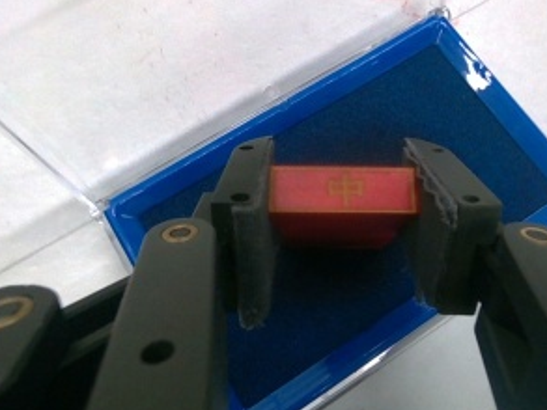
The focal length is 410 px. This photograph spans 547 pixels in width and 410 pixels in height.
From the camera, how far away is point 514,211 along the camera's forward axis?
120mm

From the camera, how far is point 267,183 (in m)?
0.090

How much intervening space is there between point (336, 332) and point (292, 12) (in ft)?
0.409

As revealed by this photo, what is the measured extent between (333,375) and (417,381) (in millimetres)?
31

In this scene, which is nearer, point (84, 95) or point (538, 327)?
point (538, 327)

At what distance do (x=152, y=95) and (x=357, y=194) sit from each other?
0.105 metres

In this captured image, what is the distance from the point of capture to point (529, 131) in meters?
0.125

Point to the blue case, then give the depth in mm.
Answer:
[514, 166], 123 mm

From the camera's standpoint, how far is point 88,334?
73 mm

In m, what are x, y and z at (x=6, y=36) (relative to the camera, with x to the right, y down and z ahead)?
(-0.105, -0.067, 0.171)

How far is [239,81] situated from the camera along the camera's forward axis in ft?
0.515

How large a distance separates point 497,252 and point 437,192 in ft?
0.055

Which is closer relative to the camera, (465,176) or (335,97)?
(465,176)

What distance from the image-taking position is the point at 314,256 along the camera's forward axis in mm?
123

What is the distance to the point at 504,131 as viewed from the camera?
12.7cm

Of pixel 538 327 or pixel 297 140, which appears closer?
pixel 538 327

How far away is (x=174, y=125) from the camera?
154 millimetres

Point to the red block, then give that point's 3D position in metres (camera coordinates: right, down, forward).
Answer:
(340, 207), at (0.014, 0.001, 0.084)

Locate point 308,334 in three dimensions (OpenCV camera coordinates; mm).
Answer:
(10, 38, 116)
